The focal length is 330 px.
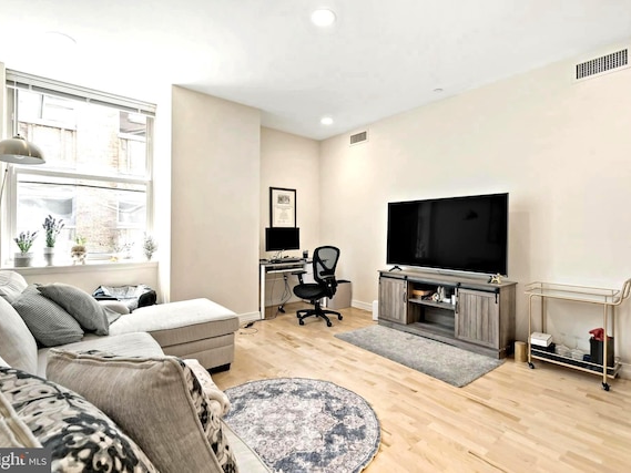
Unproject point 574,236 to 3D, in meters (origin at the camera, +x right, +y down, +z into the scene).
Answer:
(2.49, 0.00, 3.03)

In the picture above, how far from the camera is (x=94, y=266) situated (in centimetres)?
393

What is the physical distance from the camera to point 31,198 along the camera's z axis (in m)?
3.81

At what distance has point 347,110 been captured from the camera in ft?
15.0

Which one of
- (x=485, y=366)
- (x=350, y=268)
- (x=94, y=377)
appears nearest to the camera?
(x=94, y=377)

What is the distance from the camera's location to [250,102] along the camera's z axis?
14.4ft

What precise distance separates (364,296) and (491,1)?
156 inches

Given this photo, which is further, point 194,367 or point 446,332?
point 446,332

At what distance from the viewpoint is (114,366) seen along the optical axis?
31.5 inches

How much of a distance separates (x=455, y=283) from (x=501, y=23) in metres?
2.43

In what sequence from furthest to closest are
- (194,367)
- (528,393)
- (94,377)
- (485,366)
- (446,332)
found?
(446,332), (485,366), (528,393), (194,367), (94,377)

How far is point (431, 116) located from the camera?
14.0ft

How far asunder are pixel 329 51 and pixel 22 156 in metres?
2.81

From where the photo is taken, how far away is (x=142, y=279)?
4257 millimetres

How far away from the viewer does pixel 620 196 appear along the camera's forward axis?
9.11ft

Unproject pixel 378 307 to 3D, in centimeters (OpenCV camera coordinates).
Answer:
(87, 97, 443)

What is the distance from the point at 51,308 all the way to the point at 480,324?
3.62m

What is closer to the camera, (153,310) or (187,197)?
(153,310)

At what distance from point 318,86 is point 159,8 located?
179cm

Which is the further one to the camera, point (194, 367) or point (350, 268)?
point (350, 268)

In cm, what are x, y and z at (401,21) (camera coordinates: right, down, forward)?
(71, -174, 262)

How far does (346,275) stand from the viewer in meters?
5.56

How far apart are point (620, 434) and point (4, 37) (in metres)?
5.57
